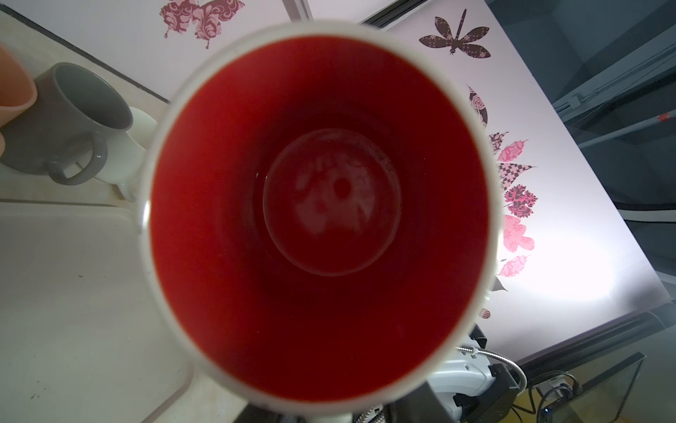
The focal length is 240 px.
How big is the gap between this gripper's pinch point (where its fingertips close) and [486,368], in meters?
0.344

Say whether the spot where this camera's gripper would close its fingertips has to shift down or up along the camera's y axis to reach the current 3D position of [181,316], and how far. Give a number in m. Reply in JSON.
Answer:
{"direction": "up", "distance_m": 0.023}

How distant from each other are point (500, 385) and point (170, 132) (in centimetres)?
43.9

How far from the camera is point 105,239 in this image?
1.079 ft

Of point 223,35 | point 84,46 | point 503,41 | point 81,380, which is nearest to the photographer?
point 81,380

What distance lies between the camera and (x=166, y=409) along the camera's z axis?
0.305m

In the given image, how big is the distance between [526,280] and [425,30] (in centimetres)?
75.6

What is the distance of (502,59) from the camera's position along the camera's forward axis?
0.703 meters

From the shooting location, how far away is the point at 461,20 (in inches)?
28.71

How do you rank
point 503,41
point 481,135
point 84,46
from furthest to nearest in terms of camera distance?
1. point 503,41
2. point 84,46
3. point 481,135

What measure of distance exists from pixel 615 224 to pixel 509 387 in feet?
2.055

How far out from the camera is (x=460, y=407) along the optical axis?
341mm

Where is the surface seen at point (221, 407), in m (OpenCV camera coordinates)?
(-0.194, 0.309, 0.379)

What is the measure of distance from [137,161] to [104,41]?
1.033 ft

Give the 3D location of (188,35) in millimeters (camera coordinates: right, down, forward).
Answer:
(-362, -365, 553)

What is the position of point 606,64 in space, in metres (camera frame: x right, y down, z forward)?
(2.503, -1.214, 2.231)

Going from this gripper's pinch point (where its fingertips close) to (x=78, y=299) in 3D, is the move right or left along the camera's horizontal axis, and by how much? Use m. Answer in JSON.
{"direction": "left", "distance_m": 0.305}

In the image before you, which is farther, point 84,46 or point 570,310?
point 570,310

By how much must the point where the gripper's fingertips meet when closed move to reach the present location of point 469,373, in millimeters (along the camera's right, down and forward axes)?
(168, 160, 217)

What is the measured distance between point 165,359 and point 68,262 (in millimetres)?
167

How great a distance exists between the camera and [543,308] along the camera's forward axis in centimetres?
64.4

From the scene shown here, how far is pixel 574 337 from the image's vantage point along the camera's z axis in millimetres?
626

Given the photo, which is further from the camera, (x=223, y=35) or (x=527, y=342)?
(x=527, y=342)

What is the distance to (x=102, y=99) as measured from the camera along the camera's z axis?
1.015 ft

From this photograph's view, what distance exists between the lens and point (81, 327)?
0.265 metres

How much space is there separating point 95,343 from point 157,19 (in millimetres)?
565
